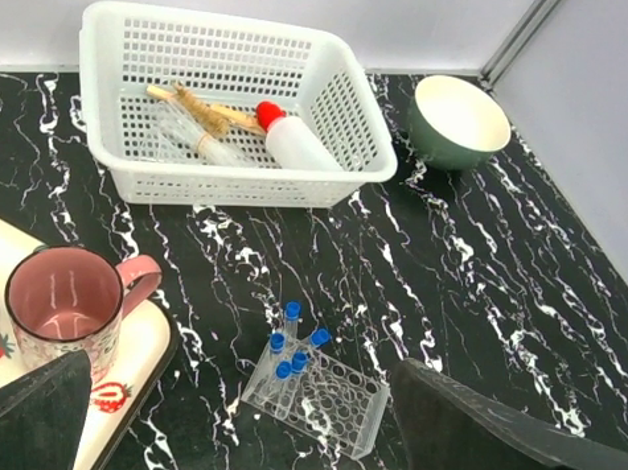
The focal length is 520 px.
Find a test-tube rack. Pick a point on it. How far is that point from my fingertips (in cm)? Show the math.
Where the fingertips would meet: pixel (243, 363), depth ≈ 14.9 cm
Test-tube rack: pixel (337, 404), depth ≈ 54.1 cm
Forward = object depth - fingertip depth = 54.1 - 14.9 = 39.2 cm
Right of the fingertips ≈ 9.3 cm
Down from the fingertips ≈ 9.4 cm
Distance = sqrt(forward^2 + right^2 + down^2) = sqrt(39.2^2 + 9.3^2 + 9.4^2) = 41.4 cm
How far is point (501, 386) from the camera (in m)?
0.612
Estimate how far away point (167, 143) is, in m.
0.652
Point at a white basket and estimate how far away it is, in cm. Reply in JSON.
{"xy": [235, 61], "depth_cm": 68.9}
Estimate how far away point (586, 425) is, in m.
0.615
